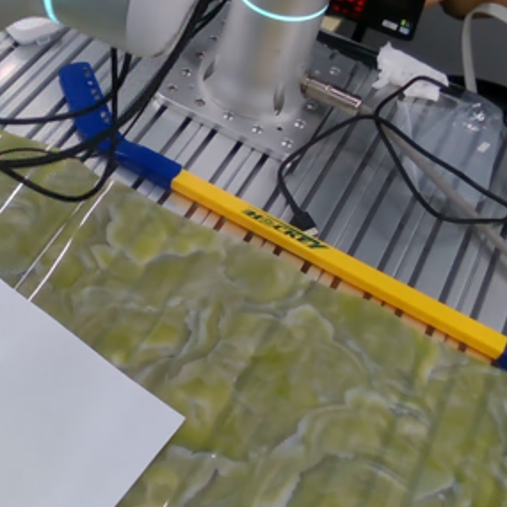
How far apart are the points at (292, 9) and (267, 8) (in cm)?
3.1
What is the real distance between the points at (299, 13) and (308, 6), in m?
0.01
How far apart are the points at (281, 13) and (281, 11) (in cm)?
0.3
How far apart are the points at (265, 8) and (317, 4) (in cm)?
6.4
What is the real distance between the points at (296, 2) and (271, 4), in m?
0.03
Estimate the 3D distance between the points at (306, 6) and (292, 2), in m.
0.02
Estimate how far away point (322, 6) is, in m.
1.02
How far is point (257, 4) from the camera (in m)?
1.01
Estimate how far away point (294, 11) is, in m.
1.01
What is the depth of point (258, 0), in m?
1.01
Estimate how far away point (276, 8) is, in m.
1.00
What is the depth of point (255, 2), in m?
1.01
